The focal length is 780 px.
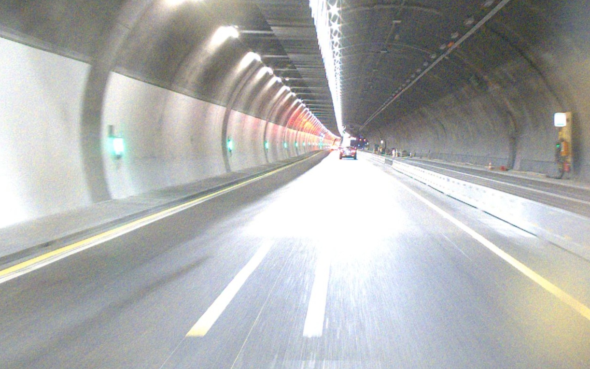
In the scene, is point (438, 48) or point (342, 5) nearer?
point (342, 5)

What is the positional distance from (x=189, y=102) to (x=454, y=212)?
44.8 feet

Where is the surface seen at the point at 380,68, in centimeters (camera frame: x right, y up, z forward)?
(759, 984, 6862)

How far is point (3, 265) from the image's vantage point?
9.92 metres

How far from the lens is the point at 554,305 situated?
24.6ft

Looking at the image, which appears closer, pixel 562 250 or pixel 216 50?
pixel 562 250

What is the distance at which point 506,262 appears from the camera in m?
10.3

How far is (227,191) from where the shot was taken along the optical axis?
25018 mm

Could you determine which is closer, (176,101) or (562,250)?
(562,250)

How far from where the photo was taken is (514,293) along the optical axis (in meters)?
8.10

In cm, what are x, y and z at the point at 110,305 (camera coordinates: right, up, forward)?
(-171, -107, 754)

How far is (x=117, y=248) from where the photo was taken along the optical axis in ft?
38.5

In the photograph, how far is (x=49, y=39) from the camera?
49.2ft

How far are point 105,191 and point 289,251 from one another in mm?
8804

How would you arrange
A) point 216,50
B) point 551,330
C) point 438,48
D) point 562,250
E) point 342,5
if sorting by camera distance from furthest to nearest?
point 438,48 > point 342,5 > point 216,50 > point 562,250 > point 551,330

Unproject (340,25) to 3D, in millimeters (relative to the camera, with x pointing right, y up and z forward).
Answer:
(2472, 8199, 41911)

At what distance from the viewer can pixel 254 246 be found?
11.8 m

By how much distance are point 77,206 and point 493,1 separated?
807 inches

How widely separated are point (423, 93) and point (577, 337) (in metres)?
71.0

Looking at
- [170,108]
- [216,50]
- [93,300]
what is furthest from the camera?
[216,50]

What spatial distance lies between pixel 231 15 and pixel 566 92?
673 inches

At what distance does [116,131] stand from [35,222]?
6.77 m

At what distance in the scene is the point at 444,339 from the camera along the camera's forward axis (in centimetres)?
617
